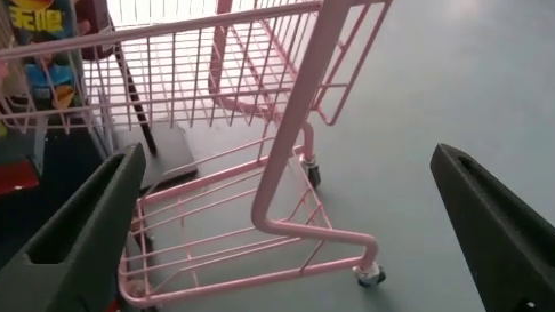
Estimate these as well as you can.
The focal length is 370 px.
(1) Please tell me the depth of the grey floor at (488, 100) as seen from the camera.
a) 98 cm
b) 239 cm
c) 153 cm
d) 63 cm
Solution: c
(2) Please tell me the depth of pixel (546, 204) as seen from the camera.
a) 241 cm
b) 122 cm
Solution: b
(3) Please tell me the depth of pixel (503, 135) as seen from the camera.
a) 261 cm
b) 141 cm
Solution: b
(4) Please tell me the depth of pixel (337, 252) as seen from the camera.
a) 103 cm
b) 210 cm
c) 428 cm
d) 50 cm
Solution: a
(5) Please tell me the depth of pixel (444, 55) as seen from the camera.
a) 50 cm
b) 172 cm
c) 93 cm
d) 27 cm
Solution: b
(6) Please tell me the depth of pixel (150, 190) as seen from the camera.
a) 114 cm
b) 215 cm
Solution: a
